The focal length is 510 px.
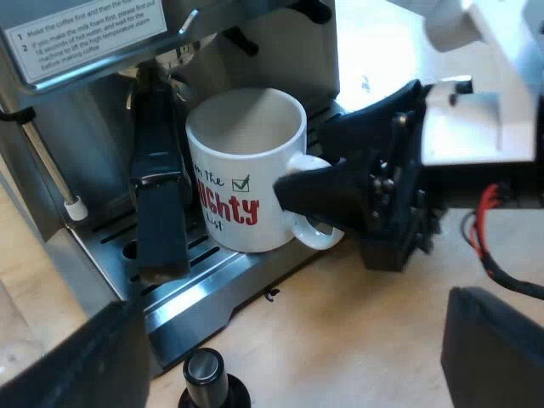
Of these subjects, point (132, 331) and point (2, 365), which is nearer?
point (132, 331)

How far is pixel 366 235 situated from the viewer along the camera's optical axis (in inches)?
9.98

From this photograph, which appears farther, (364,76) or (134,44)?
(364,76)

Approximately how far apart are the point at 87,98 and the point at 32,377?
0.298 m

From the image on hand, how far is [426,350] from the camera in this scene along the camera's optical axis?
388mm

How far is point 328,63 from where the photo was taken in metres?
0.502

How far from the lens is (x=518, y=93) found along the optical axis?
219mm

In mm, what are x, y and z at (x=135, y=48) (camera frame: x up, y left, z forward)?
(78, 67, 241)

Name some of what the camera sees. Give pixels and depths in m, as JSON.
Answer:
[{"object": "black knob", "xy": [204, 374], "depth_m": 0.304}, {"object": "white mug", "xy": [246, 157], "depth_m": 0.314}, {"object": "steam wand", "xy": [51, 170], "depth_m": 0.345}]

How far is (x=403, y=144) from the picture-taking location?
0.857ft

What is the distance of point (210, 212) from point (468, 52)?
0.487 m

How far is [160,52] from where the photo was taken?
0.250 metres

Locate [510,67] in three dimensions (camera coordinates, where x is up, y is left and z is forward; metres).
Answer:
(0.061, -0.095, 0.212)

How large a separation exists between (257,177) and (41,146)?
0.139 metres

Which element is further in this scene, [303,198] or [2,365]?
[2,365]

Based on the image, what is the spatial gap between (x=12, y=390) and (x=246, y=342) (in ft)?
1.063

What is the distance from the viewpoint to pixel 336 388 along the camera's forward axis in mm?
369

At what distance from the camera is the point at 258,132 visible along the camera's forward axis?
387 mm
